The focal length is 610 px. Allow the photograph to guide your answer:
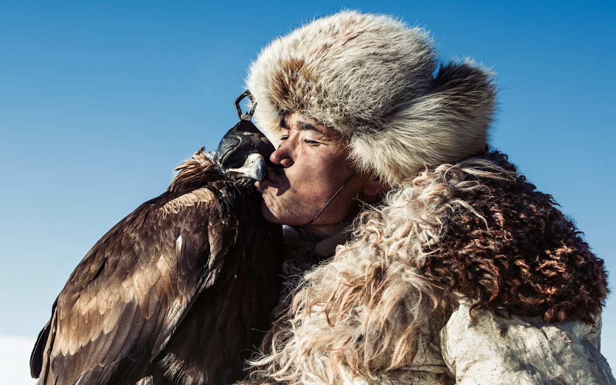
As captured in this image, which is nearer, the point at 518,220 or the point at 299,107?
the point at 518,220

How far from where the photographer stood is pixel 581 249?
2.45 meters

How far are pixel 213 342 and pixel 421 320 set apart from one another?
1.04 m

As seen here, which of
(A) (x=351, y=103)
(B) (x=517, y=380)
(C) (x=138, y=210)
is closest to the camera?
(B) (x=517, y=380)

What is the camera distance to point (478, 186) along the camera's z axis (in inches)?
97.9

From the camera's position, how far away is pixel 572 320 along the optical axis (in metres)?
2.30

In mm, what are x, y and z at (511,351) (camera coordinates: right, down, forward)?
(735, 572, 2184)

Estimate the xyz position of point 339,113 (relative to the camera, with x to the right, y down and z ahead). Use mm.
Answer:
(144, -363, 2775)

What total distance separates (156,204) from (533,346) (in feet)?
6.33

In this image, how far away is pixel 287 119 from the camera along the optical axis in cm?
308

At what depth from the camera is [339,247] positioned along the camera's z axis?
271 cm

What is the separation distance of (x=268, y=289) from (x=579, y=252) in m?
1.45

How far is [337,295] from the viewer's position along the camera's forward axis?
8.07 feet

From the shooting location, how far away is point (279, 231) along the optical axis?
3.31m

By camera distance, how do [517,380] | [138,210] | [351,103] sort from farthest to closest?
[138,210] → [351,103] → [517,380]

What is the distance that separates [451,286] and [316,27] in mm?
1406

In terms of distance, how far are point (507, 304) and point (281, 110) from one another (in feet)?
4.82

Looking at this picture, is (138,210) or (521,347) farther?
(138,210)

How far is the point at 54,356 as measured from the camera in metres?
3.15

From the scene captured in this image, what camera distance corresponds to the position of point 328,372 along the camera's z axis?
2443 millimetres

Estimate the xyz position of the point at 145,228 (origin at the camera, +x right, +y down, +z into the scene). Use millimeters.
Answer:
(-818, 181, 3053)

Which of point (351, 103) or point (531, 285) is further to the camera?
point (351, 103)

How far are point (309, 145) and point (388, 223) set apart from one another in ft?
2.15
